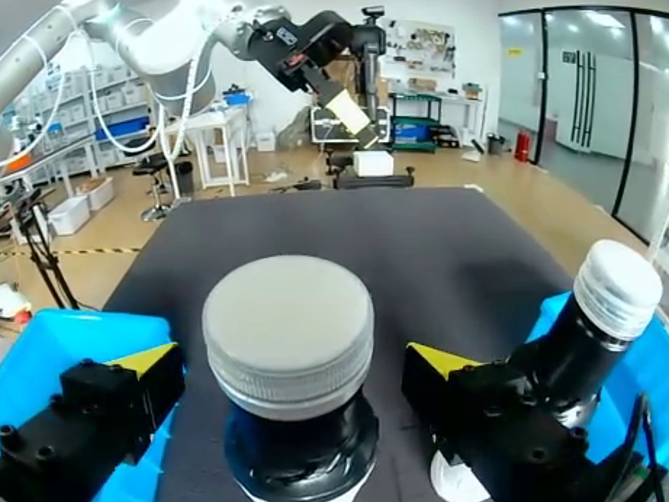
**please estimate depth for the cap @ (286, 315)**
0.069m.

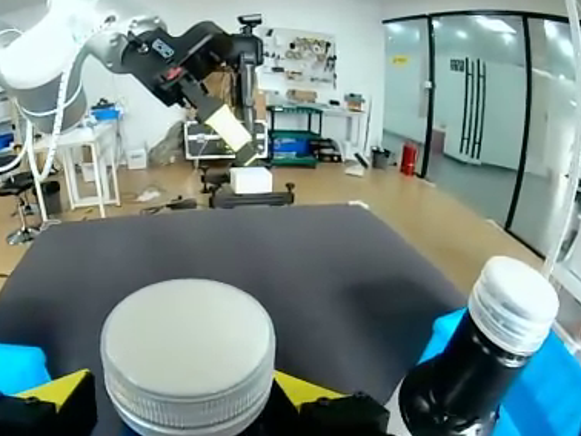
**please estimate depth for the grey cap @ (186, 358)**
0.066m.

